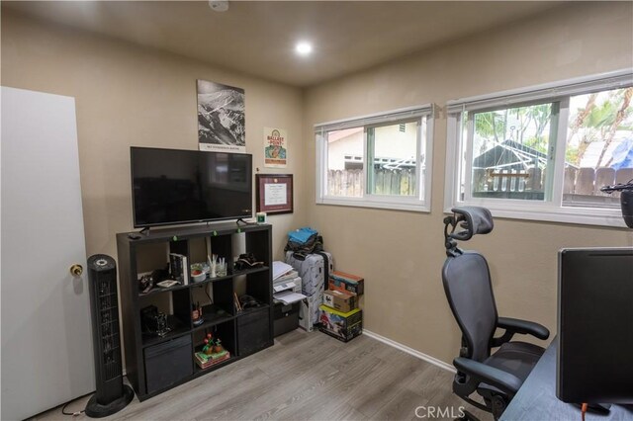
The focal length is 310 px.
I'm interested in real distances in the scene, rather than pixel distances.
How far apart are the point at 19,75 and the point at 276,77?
1.93 metres

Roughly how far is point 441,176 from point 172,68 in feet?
7.72

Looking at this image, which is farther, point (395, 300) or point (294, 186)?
point (294, 186)

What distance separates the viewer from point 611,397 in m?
0.80

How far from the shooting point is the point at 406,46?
2.39m

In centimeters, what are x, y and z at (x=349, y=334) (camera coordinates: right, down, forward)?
(31, 118, 289)

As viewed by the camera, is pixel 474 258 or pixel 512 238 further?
pixel 512 238

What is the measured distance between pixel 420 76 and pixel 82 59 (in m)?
2.50

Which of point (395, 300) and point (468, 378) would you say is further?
point (395, 300)

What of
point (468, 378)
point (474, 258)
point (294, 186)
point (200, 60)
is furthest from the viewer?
point (294, 186)

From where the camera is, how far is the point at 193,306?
2406mm

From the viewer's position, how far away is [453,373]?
2.40m

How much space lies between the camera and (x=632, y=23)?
1.63 meters

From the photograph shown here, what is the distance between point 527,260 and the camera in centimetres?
204

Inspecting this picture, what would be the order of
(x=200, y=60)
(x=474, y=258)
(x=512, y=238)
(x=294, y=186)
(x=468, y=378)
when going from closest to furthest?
(x=468, y=378) < (x=474, y=258) < (x=512, y=238) < (x=200, y=60) < (x=294, y=186)

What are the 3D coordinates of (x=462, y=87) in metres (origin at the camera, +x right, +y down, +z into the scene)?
(1.08, -0.91, 2.27)

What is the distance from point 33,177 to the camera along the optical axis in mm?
1797

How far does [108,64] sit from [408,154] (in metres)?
2.47

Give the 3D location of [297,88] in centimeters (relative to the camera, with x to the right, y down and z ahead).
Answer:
(-22, -137, 344)

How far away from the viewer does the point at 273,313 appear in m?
2.86

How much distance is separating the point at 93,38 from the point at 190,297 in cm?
197

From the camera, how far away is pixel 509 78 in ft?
6.72

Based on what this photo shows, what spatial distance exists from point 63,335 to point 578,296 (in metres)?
2.65
